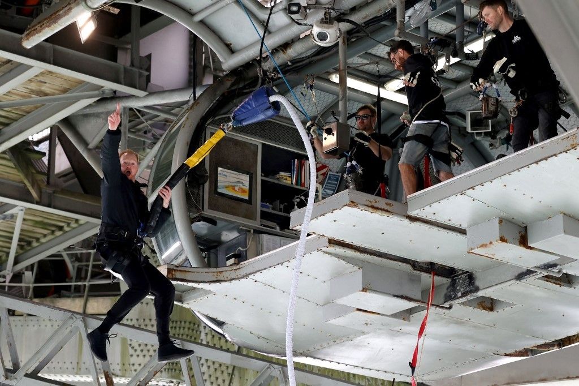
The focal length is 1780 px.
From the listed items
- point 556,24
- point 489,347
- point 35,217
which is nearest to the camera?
point 556,24

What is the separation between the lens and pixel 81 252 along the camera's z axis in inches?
1302

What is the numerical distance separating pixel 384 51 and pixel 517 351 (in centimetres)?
405

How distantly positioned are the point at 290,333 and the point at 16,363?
23.9ft

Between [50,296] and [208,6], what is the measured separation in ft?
57.7

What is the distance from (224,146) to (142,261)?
5749mm

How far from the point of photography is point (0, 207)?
30578 mm

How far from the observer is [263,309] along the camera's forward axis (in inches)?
763

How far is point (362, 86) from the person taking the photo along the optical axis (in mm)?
22516

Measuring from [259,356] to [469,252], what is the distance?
17.9 metres

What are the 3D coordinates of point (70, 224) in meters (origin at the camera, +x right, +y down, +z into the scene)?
(-3.96, 0.58, 32.12)

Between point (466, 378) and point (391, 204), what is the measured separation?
6.09 metres

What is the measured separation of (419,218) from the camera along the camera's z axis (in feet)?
46.4

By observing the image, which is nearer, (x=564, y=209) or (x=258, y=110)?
(x=564, y=209)

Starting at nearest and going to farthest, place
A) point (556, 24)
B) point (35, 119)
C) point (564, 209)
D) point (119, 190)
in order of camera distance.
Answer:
point (556, 24), point (564, 209), point (119, 190), point (35, 119)

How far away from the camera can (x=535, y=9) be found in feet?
26.9

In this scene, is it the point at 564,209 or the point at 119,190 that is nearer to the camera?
the point at 564,209

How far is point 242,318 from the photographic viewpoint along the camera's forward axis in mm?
20219

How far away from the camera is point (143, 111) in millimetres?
28594

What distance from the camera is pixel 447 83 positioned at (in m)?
23.3

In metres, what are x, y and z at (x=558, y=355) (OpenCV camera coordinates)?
(2.88, 1.74, 19.02)

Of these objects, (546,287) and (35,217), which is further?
(35,217)

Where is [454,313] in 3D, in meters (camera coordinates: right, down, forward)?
(1.67, 1.22, 17.94)
